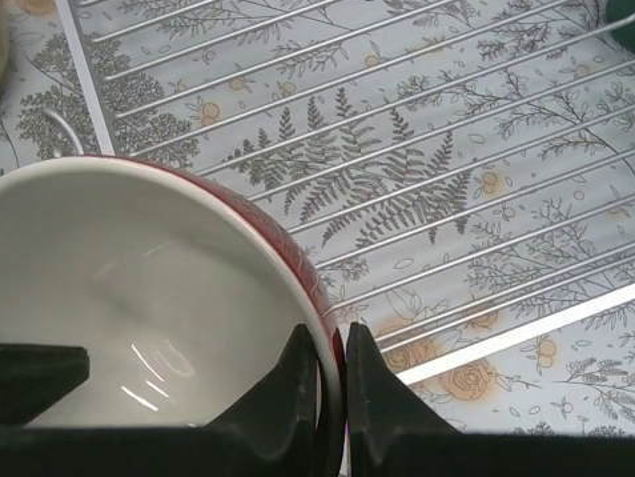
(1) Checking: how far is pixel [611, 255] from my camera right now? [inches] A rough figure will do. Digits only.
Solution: 12
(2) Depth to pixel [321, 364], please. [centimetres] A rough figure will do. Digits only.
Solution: 11
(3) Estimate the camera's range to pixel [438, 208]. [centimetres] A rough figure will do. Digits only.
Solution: 32
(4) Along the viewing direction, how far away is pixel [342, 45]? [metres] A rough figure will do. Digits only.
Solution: 0.34
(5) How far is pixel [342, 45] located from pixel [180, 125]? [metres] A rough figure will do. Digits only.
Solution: 0.12
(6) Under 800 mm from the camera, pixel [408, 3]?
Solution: Yes.
